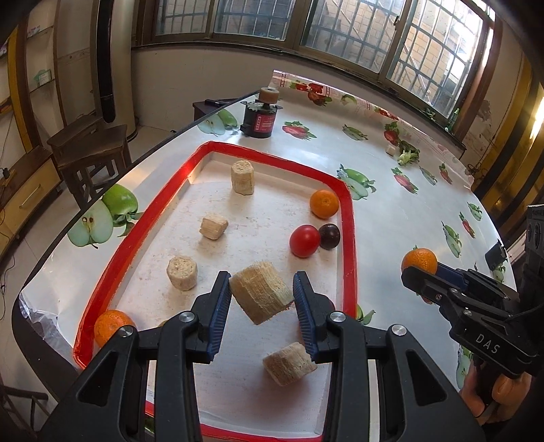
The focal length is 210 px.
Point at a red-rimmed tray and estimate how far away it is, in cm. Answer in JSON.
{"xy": [108, 286], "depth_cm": 13.3}
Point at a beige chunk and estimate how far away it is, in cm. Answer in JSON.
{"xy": [257, 287], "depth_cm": 10.5}
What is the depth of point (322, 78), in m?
1.058
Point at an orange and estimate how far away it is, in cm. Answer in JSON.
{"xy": [323, 201], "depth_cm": 23.9}
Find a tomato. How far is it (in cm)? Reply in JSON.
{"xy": [305, 238], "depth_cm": 19.7}
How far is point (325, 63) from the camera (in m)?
0.979
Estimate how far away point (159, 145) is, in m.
0.267
